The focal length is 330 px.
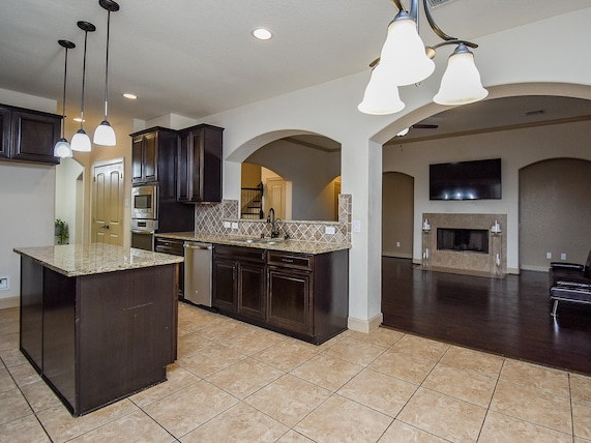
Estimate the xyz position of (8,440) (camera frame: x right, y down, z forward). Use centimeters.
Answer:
(-156, 119, 185)

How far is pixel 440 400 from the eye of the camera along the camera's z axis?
222 cm

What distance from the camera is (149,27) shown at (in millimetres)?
2749

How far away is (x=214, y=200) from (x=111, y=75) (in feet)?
6.35

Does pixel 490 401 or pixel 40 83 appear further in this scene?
pixel 40 83

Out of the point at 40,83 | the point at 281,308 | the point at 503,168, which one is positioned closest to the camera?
the point at 281,308

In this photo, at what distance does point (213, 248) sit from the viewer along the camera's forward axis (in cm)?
403

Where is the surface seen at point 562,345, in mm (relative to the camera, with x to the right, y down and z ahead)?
(2563, 1186, 3108)

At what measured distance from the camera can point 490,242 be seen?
22.3 ft

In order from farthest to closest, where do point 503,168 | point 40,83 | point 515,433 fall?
point 503,168, point 40,83, point 515,433

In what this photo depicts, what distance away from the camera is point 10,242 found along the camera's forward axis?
14.5ft

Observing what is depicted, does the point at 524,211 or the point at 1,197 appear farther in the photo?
the point at 524,211

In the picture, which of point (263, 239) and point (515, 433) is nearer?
point (515, 433)

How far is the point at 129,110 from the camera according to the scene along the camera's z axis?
507 centimetres

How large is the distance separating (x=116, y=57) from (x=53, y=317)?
2461 mm

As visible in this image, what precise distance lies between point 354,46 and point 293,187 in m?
5.23

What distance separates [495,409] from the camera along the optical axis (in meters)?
2.11

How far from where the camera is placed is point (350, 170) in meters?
3.60

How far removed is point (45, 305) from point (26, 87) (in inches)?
129

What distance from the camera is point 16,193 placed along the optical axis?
14.6 ft

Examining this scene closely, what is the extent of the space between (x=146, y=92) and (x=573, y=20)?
4368 mm

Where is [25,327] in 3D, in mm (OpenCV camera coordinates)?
(-2296, 903, 2887)

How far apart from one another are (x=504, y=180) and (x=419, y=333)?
4.81 m
